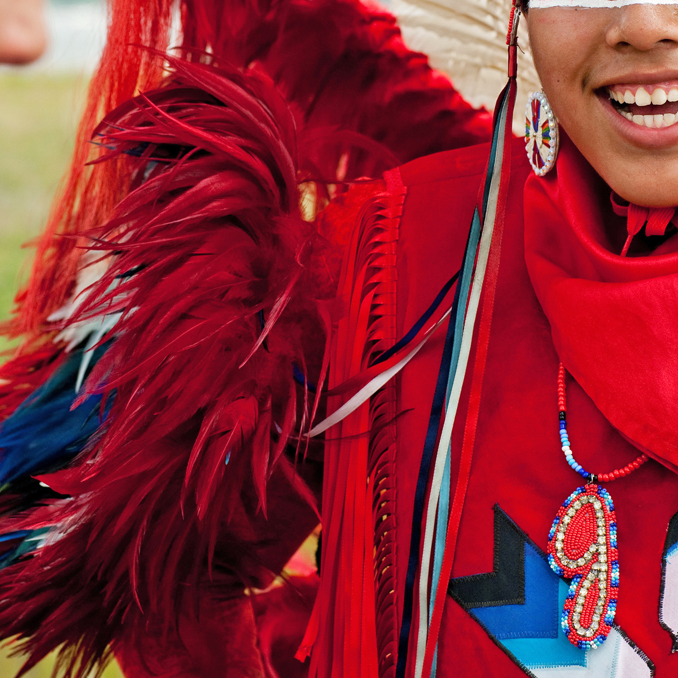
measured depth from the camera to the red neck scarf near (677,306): 1159 millimeters
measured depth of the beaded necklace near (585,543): 1175 millimeters
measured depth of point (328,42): 1412 millimeters
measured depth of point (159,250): 1238 millimeters
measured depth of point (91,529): 1238 millimeters
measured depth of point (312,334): 1274 millimeters
